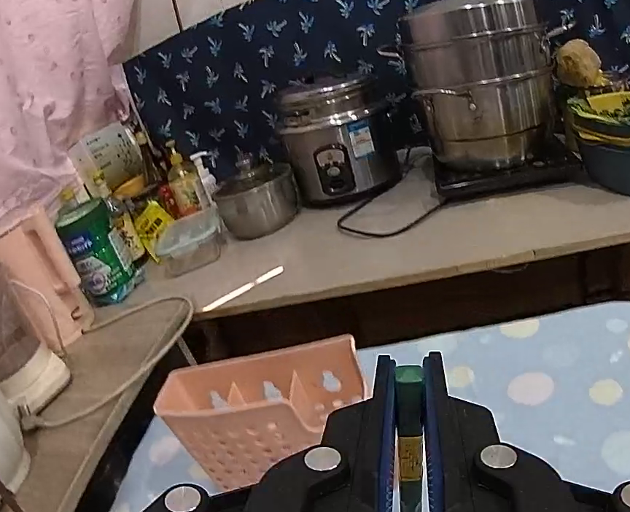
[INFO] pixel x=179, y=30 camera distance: 1214 mm.
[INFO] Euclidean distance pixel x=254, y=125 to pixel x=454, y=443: 1251 mm.
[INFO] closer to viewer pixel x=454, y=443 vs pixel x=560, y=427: Pixel x=454, y=443.
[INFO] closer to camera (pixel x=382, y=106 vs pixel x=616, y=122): Pixel x=616, y=122.
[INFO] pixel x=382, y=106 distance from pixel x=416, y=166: 207 mm.
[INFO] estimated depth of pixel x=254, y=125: 1242 mm.
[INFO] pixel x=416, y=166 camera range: 1067 mm.
